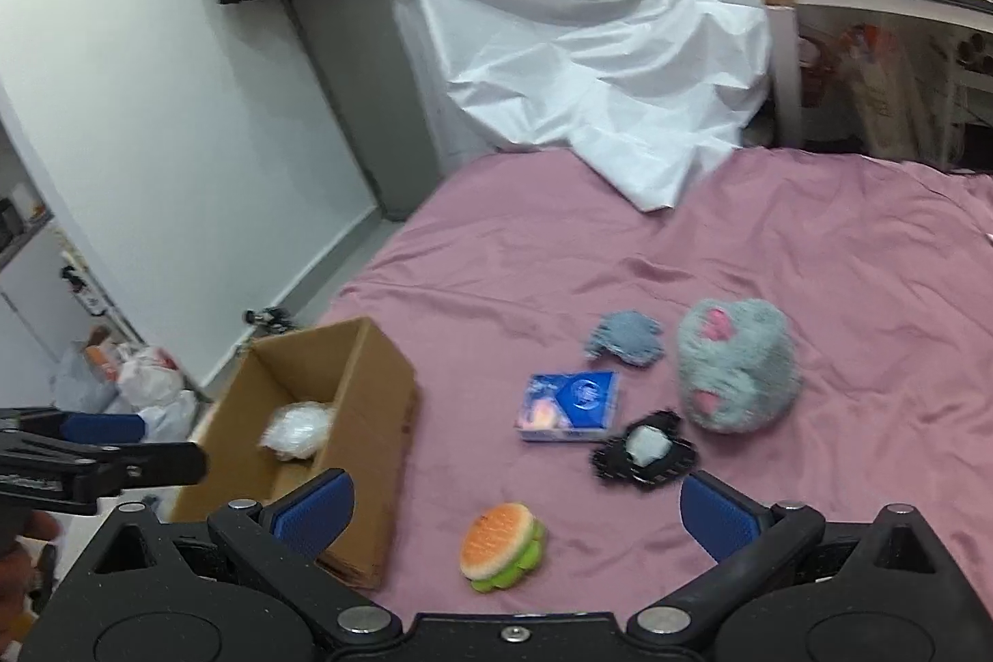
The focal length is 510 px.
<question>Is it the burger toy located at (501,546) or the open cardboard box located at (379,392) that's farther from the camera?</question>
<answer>The open cardboard box, I'd say.</answer>
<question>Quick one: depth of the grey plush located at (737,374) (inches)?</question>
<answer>It's roughly 11.1 in from the lens.</answer>
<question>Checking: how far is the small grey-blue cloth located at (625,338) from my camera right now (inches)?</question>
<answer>It's roughly 15.4 in from the lens.</answer>
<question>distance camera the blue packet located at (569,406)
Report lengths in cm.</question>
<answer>36.0 cm.</answer>
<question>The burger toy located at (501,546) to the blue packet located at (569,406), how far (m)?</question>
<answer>Somewhere around 0.112 m.</answer>
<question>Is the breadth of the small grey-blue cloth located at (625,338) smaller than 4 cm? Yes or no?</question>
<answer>no</answer>
